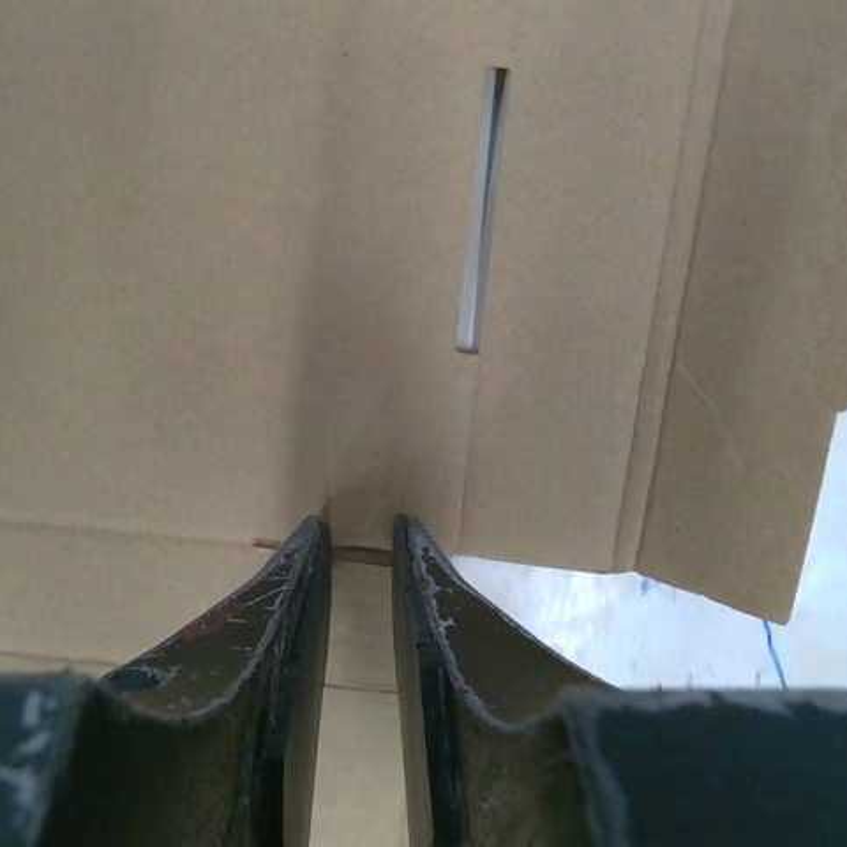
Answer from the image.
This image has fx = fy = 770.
Range to the plain brown corrugated-cardboard paper box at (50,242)? -> Approximately 0.143 m.
right shift needed to reach the plain brown corrugated-cardboard paper box? (yes/no) -> No.
